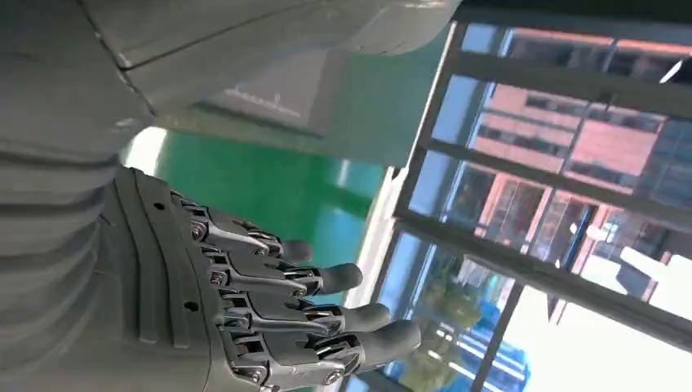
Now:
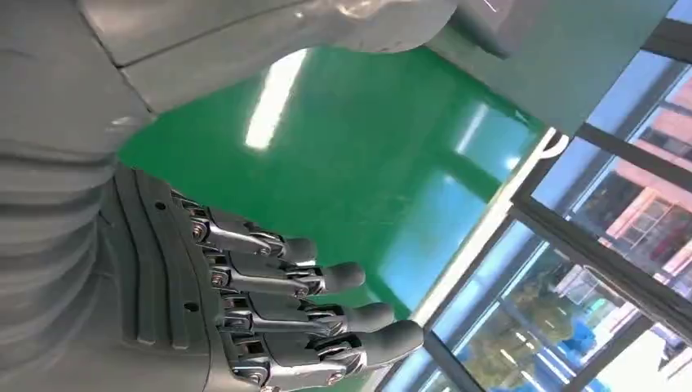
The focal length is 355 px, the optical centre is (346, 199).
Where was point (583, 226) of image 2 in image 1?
[458, 223]
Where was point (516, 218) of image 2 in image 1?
[402, 230]
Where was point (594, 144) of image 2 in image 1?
[445, 153]
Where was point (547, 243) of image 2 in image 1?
[435, 244]
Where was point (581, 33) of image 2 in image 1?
[379, 102]
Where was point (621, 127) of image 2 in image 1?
[459, 136]
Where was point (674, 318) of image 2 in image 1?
[539, 275]
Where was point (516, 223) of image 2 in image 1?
[403, 234]
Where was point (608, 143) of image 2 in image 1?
[454, 152]
